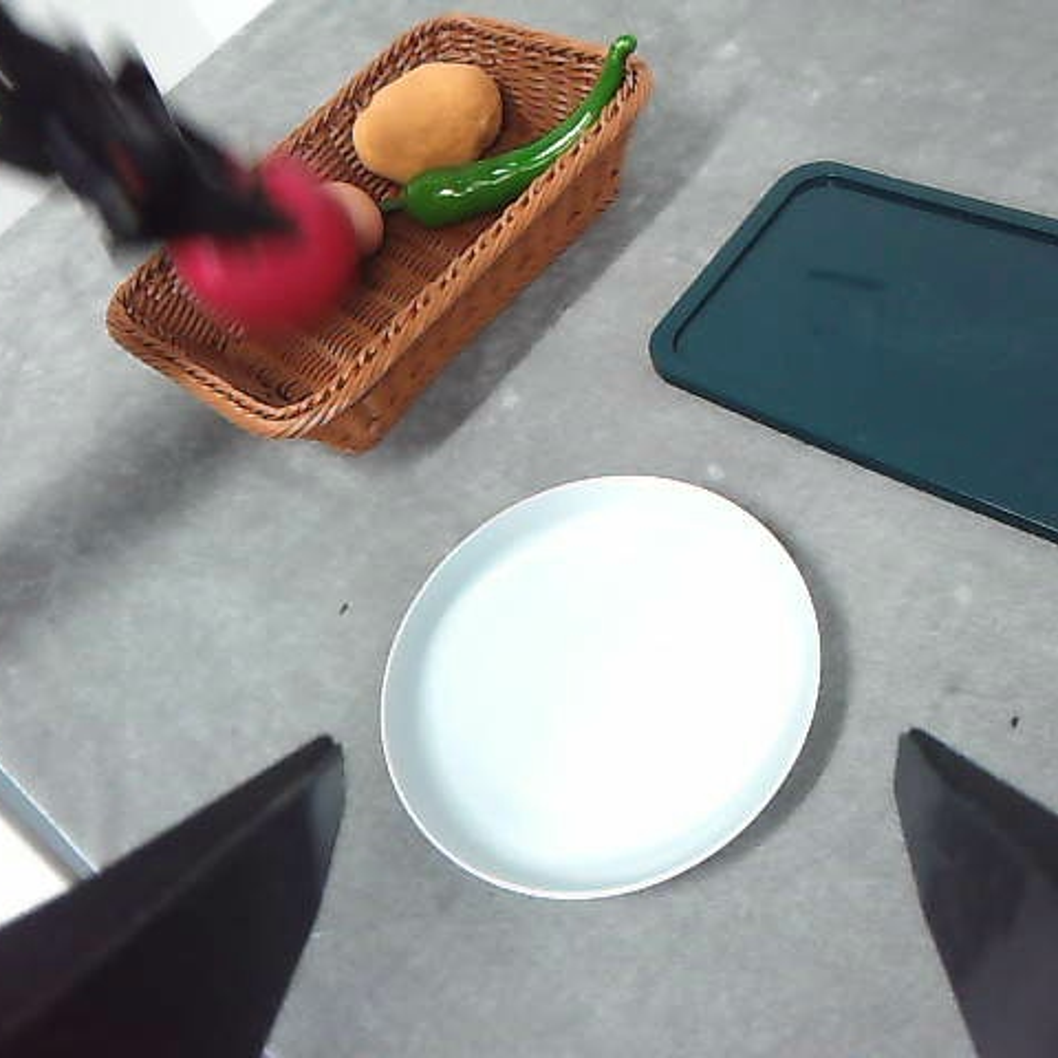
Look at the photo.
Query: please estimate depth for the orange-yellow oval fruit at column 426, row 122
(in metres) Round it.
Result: 0.57 metres
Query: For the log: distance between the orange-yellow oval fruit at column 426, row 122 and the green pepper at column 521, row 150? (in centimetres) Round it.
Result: 6 centimetres
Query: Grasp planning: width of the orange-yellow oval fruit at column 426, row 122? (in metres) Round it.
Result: 0.06 metres
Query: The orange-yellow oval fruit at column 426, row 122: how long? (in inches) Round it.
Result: 4 inches
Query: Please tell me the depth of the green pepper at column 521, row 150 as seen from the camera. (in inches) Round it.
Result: 22 inches
